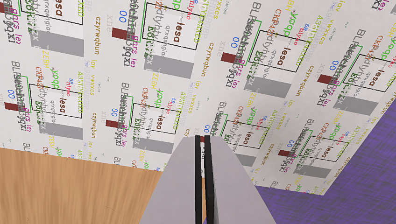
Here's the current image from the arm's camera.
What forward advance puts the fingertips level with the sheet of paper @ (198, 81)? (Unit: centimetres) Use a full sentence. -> Looking down the gripper's axis, the fingertips are behind the sheet of paper @ (198, 81) by 8 centimetres.
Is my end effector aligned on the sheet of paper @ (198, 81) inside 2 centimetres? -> yep
